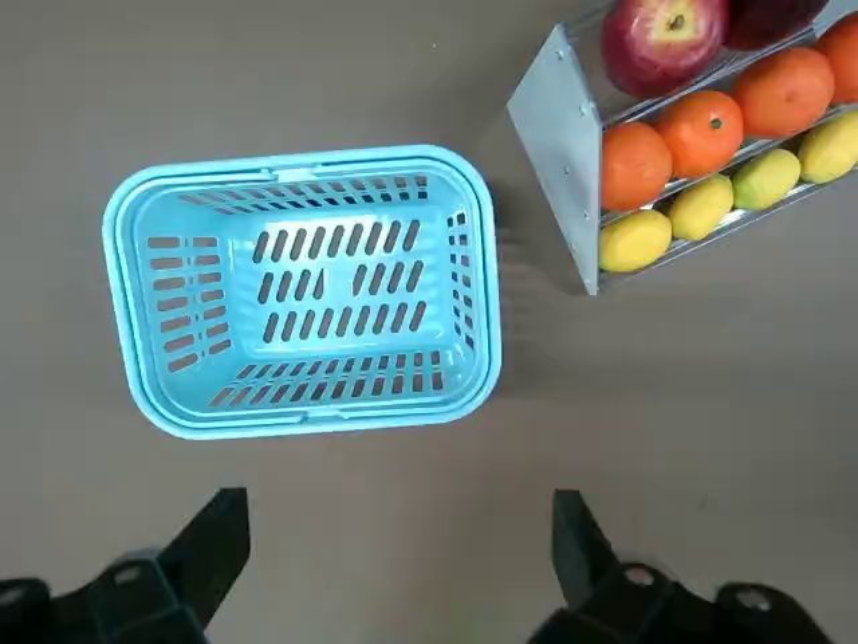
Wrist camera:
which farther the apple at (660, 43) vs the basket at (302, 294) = The basket
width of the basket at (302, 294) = 32 centimetres
